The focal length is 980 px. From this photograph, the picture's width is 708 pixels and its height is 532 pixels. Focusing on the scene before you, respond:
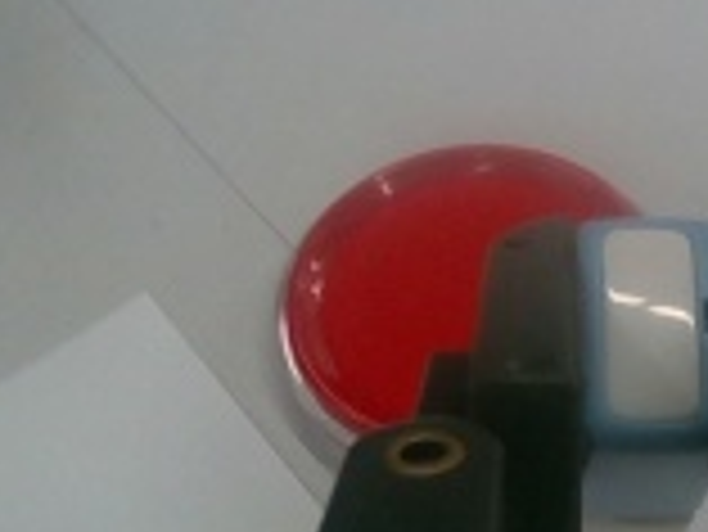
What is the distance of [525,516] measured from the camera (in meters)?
0.076

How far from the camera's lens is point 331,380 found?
194 mm

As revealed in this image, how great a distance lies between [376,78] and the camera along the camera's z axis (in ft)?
0.862

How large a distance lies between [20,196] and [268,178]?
61 mm

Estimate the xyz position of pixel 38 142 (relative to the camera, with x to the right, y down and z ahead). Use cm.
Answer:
(-7.8, -3.2, 27.1)

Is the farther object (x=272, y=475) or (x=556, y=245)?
(x=272, y=475)

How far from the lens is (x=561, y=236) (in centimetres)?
9.7

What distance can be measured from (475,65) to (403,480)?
204 mm

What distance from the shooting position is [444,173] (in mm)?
219

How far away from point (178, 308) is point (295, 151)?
0.050 m

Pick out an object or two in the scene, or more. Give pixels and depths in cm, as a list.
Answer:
- stamp (651, 353): 8.6 cm

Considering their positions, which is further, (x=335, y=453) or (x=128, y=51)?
(x=128, y=51)

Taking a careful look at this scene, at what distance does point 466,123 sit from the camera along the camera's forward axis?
0.247m

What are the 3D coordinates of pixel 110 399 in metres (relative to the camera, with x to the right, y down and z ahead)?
(-0.049, 0.027, 0.218)

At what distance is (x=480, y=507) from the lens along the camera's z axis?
6.5 centimetres

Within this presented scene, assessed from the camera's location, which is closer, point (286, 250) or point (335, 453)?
point (335, 453)

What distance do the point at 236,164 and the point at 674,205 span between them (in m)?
0.108

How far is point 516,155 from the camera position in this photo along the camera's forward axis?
0.710 feet
